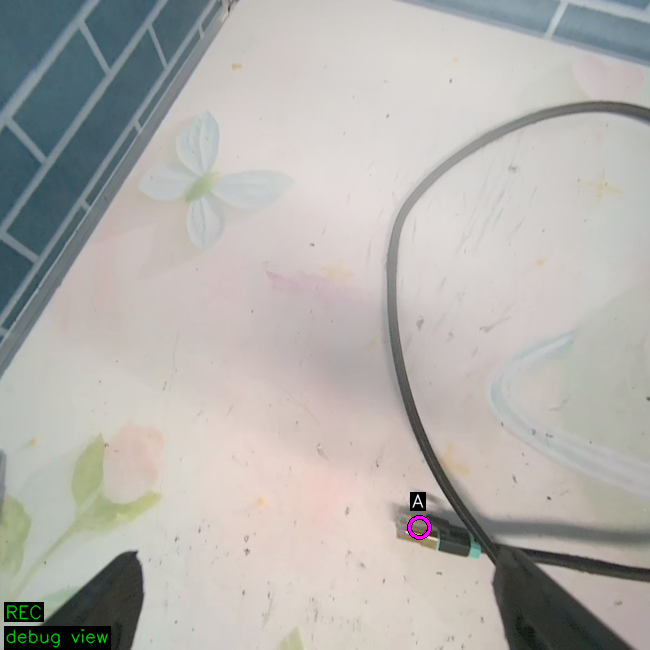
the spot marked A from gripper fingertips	129 millimetres
